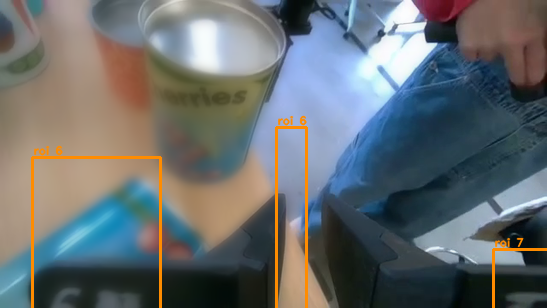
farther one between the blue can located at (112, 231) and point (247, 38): point (247, 38)
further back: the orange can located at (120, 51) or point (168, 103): the orange can located at (120, 51)
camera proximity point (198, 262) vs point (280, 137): point (198, 262)
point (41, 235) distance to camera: 0.149 m
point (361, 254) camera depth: 0.067 m
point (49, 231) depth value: 0.151 m
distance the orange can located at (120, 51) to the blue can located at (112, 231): 0.119 m
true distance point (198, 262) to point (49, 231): 0.165 m
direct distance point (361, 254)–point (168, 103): 0.108 m
